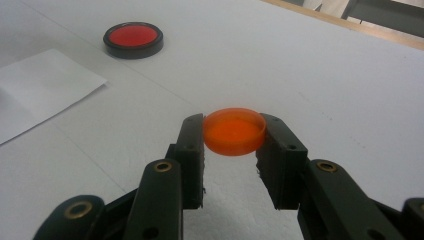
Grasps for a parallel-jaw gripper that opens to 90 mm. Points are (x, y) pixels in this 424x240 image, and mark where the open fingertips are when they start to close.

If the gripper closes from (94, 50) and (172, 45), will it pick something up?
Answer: Yes

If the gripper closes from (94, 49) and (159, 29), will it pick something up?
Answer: Yes

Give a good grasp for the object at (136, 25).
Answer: [[95, 46], [171, 38]]

